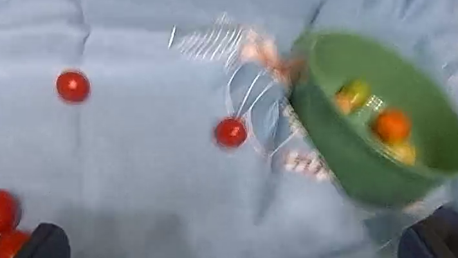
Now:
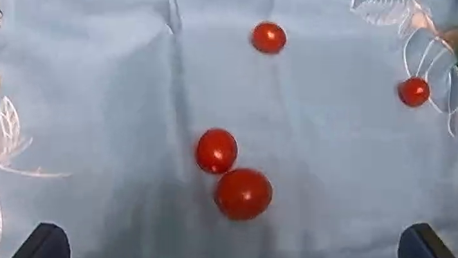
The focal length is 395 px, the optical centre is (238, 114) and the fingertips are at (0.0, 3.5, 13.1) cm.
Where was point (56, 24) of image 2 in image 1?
out of view
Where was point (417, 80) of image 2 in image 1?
[234, 121]
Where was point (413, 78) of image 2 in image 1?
[229, 118]
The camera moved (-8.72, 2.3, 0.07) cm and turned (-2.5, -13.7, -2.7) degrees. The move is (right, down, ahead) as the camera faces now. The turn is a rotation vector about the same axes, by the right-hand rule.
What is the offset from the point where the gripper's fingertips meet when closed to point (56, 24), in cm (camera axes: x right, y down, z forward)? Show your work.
Same point in image 1: out of view, so can't triangulate
Depth: about 27.7 cm
Right of the camera: about -14.1 cm
Down from the camera: about -7.0 cm
Offset = (right, down, depth) - fingertips = (-14.1, -7.0, 27.7) - (0.0, 3.5, 13.1) = (-14.1, -10.5, 14.6) cm
Between the fingers? no
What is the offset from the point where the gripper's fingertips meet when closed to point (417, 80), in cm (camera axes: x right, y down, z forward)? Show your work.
Same point in image 1: (234, 121)
Lens distortion: too large to triangulate
Depth: about 33.1 cm
Right of the camera: about 16.2 cm
Down from the camera: about -3.1 cm
Offset = (right, down, depth) - fingertips = (16.2, -3.1, 33.1) - (0.0, 3.5, 13.1) = (16.2, -6.6, 20.0) cm
Between the fingers? no
